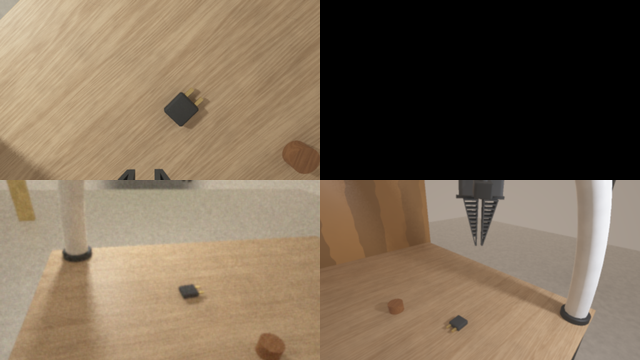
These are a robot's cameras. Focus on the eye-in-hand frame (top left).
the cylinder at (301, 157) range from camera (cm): 37
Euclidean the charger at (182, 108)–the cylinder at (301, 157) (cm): 21
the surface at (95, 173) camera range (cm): 39
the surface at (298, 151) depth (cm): 37
